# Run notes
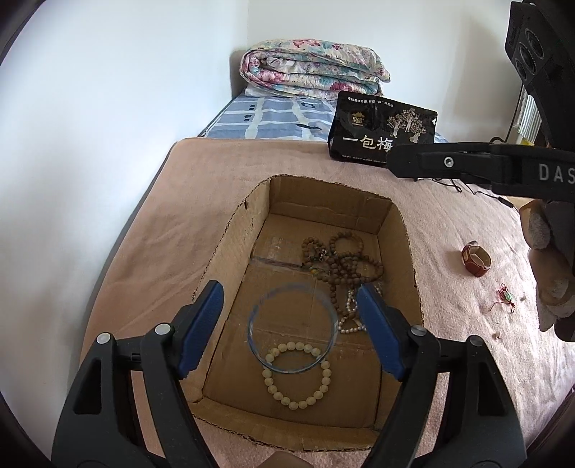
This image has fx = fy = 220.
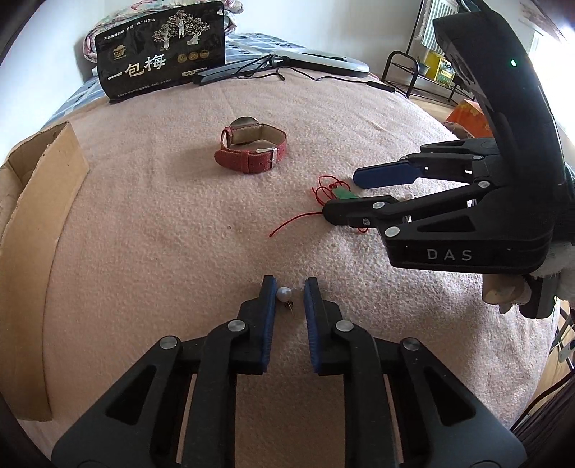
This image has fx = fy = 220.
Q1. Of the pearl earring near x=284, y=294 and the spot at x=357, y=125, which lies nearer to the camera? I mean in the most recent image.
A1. That's the pearl earring near x=284, y=294.

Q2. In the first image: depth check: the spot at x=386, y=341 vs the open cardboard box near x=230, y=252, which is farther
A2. The open cardboard box near x=230, y=252.

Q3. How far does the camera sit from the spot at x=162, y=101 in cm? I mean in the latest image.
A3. Approximately 25.4 centimetres.

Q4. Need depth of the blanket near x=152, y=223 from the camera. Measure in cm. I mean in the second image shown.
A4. About 13.4 centimetres.

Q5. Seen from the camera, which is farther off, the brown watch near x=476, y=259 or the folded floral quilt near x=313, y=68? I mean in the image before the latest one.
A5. I'd go with the folded floral quilt.

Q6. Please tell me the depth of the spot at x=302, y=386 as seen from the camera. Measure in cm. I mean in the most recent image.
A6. Approximately 9.1 centimetres.

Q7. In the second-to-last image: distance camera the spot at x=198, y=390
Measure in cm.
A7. The camera is 13.4 centimetres from the spot at x=198, y=390.

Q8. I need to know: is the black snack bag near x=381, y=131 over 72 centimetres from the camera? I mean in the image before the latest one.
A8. No

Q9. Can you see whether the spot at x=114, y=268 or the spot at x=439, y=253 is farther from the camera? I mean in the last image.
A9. the spot at x=114, y=268

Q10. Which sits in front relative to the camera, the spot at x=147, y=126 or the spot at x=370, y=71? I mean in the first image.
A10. That's the spot at x=147, y=126.

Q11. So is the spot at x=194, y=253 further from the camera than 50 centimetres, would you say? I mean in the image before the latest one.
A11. No

